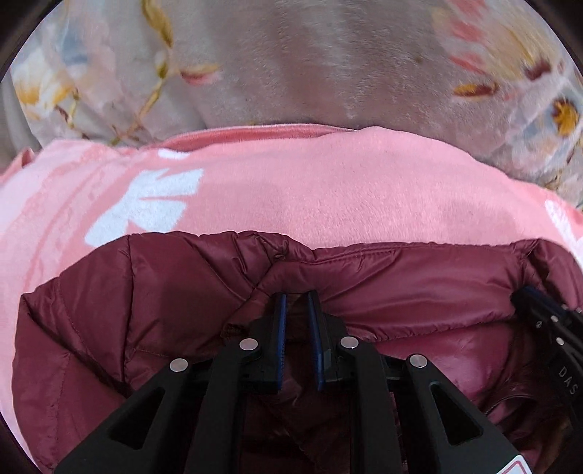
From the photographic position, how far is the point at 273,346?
7.8 cm

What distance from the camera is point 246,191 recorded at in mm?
161

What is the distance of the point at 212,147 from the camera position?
213mm

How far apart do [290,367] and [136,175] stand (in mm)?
222

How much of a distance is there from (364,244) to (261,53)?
0.17 metres

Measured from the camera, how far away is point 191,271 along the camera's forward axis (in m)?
0.11

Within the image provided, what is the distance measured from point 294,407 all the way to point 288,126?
0.23 metres

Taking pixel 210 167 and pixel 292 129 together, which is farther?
pixel 292 129

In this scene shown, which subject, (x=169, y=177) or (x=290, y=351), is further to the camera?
(x=169, y=177)

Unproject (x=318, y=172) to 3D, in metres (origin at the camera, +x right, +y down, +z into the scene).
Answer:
(0.020, -0.054, 0.166)

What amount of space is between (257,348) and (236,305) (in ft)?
0.13

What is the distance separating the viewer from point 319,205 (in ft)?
0.48

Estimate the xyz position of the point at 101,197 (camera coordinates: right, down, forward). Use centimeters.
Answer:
(-18.5, -4.5, 15.6)

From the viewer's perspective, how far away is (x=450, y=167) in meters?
0.16

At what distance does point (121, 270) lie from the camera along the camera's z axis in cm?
10.0

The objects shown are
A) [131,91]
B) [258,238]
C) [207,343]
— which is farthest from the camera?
[131,91]

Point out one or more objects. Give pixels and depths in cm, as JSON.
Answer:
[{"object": "maroon quilted puffer jacket", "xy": [145, 298], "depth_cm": 9.4}]

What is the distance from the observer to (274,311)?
0.10 metres
